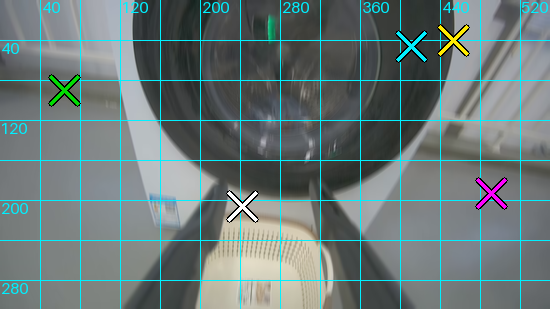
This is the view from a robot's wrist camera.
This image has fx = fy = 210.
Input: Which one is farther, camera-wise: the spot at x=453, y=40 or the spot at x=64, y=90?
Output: the spot at x=64, y=90
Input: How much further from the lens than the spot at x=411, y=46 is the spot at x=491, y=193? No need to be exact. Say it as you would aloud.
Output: sixty-nine centimetres
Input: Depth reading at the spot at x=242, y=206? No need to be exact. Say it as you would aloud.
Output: fifty-two centimetres
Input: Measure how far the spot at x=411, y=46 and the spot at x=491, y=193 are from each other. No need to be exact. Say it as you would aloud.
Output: one hundred eighteen centimetres
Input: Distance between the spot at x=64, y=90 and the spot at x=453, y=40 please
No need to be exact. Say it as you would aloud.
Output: one hundred fifty-four centimetres
